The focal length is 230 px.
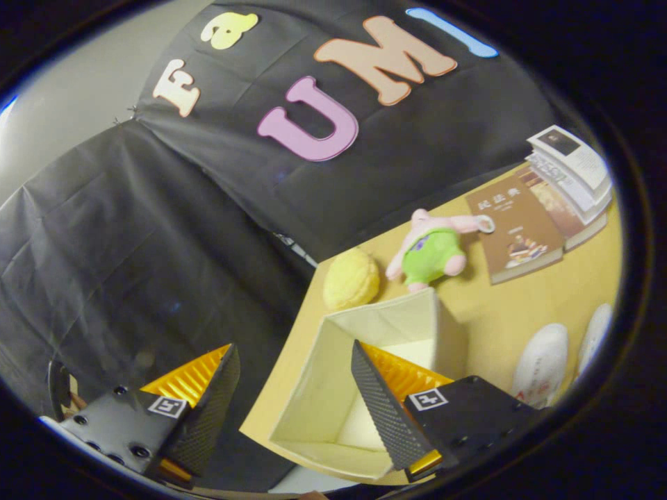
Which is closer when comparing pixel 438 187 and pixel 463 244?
pixel 463 244

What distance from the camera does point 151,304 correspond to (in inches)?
24.15

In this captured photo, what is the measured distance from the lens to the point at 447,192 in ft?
2.280

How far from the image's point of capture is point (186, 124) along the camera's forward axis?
2.394ft

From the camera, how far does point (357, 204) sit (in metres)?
0.848

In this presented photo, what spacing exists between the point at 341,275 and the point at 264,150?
0.626 m

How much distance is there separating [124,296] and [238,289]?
1.565ft

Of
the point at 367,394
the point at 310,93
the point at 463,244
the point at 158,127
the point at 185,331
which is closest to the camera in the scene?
the point at 367,394

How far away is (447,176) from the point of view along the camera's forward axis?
0.654 metres

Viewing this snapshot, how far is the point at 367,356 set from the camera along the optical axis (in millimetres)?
121

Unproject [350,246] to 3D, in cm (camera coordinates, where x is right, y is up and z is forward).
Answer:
(7.6, 1.6, 100.4)

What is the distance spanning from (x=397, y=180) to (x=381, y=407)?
76.9 cm

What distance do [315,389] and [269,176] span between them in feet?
2.810

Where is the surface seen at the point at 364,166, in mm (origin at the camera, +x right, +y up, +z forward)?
(115, 327, 731)

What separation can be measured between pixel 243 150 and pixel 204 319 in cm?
79.0

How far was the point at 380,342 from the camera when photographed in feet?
1.288

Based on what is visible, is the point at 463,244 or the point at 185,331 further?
the point at 185,331

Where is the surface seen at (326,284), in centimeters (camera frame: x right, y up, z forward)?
(-1.6, -10.2, 58.7)

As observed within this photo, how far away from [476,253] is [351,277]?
0.995 ft

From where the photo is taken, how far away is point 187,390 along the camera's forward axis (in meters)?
0.067

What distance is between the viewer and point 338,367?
13.43 inches

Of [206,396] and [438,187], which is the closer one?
[206,396]

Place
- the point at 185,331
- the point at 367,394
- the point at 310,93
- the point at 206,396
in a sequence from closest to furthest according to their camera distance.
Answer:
the point at 206,396 < the point at 367,394 < the point at 310,93 < the point at 185,331
